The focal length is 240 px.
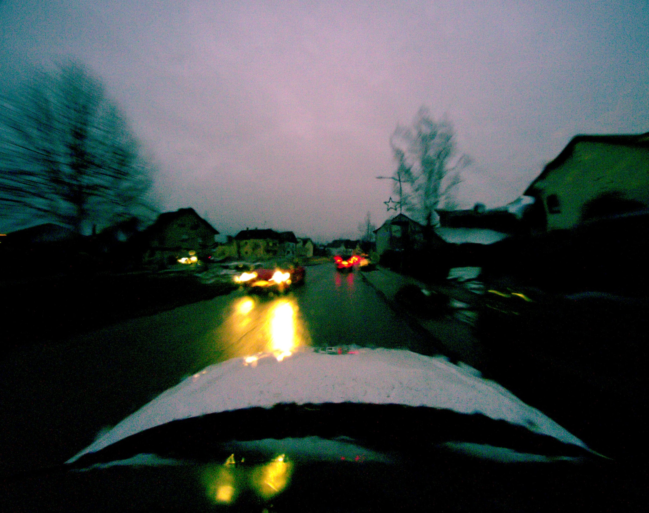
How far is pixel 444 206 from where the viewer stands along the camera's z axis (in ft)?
23.7

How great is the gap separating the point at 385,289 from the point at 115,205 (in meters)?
12.1

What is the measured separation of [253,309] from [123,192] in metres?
7.11

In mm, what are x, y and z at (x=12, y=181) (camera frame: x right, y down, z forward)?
(-11025, -2513, 8454)

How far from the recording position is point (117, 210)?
921 centimetres

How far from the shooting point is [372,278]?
15.7m

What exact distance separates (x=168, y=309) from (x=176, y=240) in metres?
48.5

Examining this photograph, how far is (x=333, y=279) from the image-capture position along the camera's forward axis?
15.1 meters

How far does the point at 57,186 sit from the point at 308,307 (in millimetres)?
10427

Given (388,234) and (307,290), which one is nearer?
(307,290)

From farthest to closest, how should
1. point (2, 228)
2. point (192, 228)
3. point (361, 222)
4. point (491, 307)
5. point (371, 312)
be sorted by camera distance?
point (192, 228) > point (361, 222) > point (2, 228) > point (371, 312) > point (491, 307)

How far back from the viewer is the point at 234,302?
816 centimetres

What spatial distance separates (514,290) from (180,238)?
56875 millimetres

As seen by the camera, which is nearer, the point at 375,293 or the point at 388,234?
the point at 375,293

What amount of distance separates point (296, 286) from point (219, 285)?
149 inches

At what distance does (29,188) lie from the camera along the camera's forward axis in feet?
29.0

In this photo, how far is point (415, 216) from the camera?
26.2ft

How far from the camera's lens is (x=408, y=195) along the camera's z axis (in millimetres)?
6894

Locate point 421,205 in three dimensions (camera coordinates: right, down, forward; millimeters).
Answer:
(2878, -1537, 7581)

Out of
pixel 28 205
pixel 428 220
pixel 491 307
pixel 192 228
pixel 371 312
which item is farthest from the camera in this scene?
pixel 192 228

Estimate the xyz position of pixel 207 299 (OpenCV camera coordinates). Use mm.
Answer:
(-4424, 1614, 8835)

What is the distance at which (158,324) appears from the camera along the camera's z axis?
5.66 metres

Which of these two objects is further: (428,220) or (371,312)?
(428,220)
